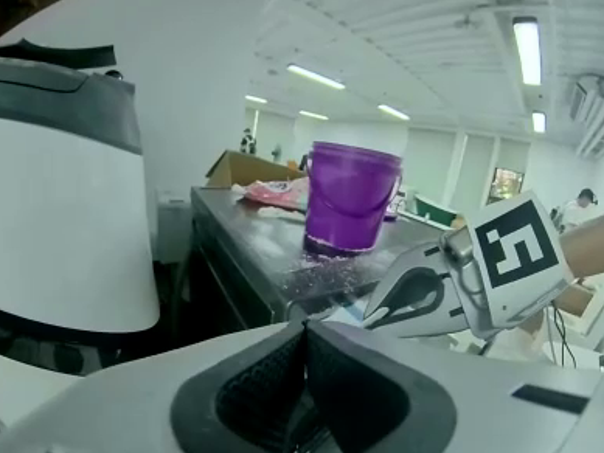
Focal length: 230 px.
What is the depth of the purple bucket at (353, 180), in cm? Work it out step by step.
Physical size ~ 12.7 cm
Opposite edges: (310, 194), (387, 202)
Size in the image = sqrt((387 - 310)**2 + (202 - 194)**2) = 77 px
Distance from the camera = focal length * physical size / size in the image = 230 * 12.7 / 77 = 37.9 cm
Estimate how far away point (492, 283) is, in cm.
13.7
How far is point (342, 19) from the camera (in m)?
2.267
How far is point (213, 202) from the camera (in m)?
0.512
